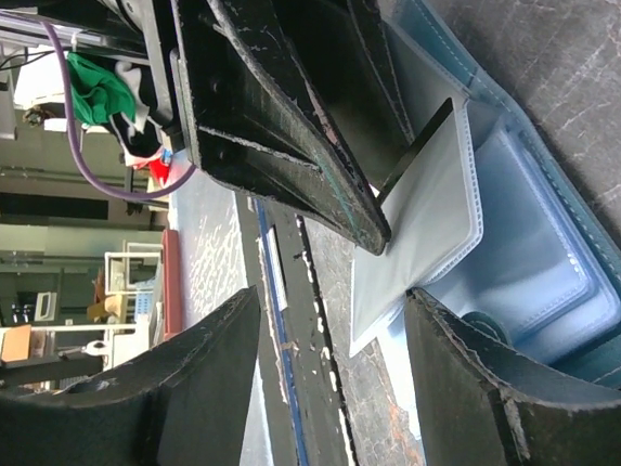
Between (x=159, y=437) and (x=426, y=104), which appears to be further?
(x=426, y=104)

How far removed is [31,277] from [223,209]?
5.344 meters

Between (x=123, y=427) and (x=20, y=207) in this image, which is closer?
(x=123, y=427)

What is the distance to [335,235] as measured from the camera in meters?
0.263

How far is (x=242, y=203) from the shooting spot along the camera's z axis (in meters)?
0.439

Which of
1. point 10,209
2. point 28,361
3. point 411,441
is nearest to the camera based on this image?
point 411,441

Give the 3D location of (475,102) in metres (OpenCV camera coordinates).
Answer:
(0.055, -0.043, 0.154)

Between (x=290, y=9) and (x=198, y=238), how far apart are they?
494 mm

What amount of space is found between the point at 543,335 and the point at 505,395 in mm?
64

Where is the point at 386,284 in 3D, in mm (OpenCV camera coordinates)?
(26, 18, 159)

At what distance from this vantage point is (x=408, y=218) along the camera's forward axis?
156mm

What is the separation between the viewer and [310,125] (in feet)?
0.493

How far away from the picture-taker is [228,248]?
0.481m

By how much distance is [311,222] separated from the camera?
29.5 centimetres

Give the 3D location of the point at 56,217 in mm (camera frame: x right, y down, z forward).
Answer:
(-2762, -168, 5260)

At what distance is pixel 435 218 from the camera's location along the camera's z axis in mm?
139

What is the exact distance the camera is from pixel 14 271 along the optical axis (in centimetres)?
499.0

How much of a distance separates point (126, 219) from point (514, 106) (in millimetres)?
5831

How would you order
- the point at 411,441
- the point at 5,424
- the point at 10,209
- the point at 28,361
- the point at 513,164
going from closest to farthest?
1. the point at 5,424
2. the point at 513,164
3. the point at 411,441
4. the point at 28,361
5. the point at 10,209

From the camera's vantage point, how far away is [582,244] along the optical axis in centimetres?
11.4

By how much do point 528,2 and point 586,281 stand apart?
9.1 cm

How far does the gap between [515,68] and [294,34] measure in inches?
3.30

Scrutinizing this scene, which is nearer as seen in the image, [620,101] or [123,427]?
[123,427]
